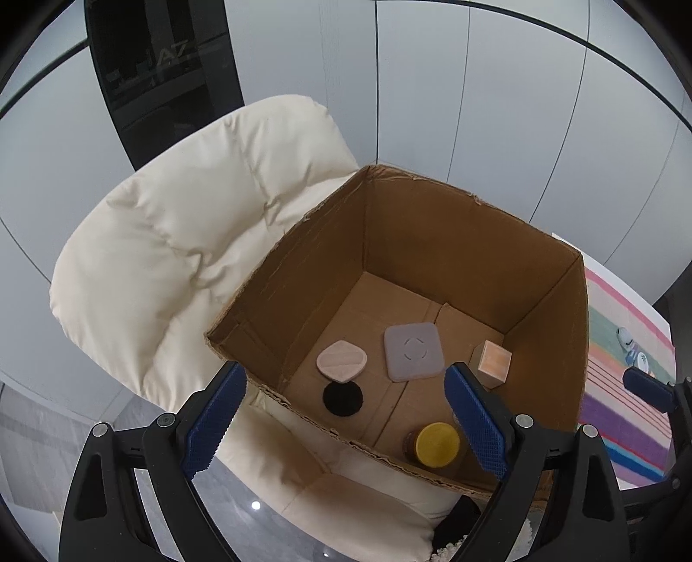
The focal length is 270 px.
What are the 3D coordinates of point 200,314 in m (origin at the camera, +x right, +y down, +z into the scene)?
(-0.189, 0.029, 0.313)

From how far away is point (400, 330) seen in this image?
380 millimetres

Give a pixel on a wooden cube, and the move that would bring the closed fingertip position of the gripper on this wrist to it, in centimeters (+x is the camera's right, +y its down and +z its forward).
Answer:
(493, 362), offset (21.2, 6.6, 19.9)

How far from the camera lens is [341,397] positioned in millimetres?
347

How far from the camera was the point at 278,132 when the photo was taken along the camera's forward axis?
34.3 centimetres

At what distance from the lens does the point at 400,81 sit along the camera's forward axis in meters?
0.933

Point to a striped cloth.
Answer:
(619, 391)

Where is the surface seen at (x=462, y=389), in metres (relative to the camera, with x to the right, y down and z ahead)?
(0.046, 0.039, 0.093)

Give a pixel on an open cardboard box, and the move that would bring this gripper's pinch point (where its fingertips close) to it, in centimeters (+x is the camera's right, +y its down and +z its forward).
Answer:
[433, 225], offset (11.4, -12.0, 19.4)

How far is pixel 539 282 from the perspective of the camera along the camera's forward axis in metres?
0.283

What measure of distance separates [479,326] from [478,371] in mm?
100

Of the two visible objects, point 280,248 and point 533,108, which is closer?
point 280,248

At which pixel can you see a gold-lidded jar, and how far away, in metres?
(437, 443), 0.261 metres

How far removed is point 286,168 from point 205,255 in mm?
178

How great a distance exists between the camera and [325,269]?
0.345m

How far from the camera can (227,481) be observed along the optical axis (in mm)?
601

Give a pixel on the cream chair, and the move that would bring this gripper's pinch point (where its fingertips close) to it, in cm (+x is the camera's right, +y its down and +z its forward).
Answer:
(195, 242), offset (-19.3, -9.8, 17.1)

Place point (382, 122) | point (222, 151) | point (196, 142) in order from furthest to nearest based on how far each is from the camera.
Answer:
1. point (382, 122)
2. point (222, 151)
3. point (196, 142)

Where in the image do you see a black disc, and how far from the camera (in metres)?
[343, 398], 0.347 metres

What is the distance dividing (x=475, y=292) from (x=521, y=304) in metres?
0.074

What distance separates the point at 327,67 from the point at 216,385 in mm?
1102

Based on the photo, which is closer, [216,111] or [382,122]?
[216,111]

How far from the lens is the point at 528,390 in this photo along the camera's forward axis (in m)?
0.240
